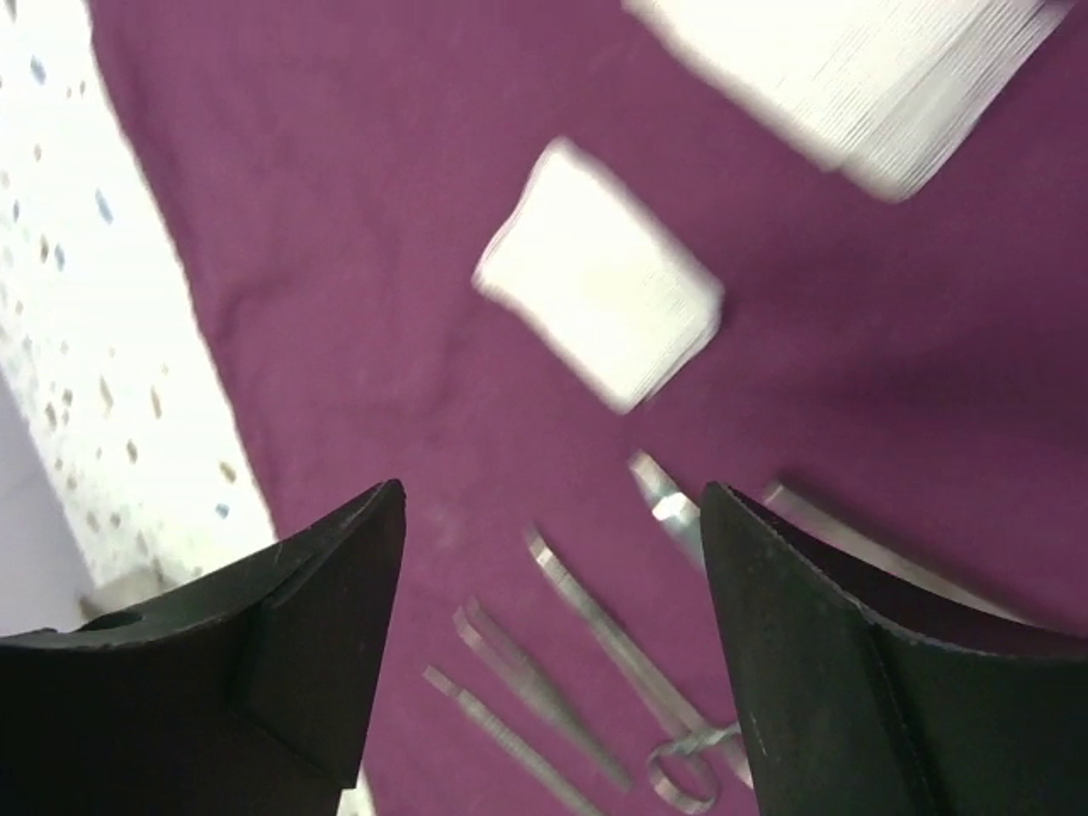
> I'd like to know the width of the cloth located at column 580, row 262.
0.068 metres
